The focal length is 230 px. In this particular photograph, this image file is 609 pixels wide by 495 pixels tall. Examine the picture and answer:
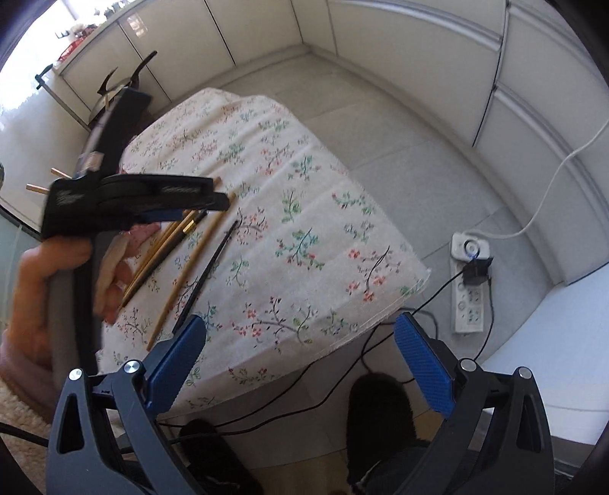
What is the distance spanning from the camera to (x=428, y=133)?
601 millimetres

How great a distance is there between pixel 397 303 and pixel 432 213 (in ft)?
1.323

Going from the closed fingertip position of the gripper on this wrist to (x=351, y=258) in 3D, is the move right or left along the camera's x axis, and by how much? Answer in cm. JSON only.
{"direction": "right", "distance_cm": 4.9}

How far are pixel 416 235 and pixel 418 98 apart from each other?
45.5 centimetres

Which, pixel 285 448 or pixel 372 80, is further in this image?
pixel 372 80

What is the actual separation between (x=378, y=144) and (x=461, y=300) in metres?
0.486

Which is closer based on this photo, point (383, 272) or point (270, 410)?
point (383, 272)

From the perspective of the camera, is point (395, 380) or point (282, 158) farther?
point (395, 380)

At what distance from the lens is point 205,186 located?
16.0 cm

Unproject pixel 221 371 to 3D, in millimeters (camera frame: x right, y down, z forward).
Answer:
(-82, 123, 210)

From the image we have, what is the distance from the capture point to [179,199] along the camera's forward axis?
0.479 feet

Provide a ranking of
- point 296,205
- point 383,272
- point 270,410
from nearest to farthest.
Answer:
1. point 383,272
2. point 296,205
3. point 270,410

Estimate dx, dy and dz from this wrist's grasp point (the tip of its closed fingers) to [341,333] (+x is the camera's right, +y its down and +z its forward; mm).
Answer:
(37, 39, 78)

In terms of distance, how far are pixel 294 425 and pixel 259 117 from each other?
60.2 centimetres

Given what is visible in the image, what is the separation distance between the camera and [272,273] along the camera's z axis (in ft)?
0.798

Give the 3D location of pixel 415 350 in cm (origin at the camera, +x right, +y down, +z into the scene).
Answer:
(4.9, 4.2, 8.5)

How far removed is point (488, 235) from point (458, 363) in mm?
559

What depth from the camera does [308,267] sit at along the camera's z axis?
23.7cm

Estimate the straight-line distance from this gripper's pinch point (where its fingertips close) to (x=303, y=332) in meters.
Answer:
0.091

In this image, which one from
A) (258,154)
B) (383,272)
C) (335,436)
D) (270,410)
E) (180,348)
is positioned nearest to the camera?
(180,348)

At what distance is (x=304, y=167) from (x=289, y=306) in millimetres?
173

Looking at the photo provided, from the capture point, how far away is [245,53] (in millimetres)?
903

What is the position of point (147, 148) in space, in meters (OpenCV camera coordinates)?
(-0.367, -0.246, 0.433)

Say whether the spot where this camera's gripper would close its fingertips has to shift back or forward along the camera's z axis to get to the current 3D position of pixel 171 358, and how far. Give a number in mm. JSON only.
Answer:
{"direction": "back", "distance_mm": 54}

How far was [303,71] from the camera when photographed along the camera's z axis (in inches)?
36.08

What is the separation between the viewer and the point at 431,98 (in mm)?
493

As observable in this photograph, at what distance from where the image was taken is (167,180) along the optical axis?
134 millimetres
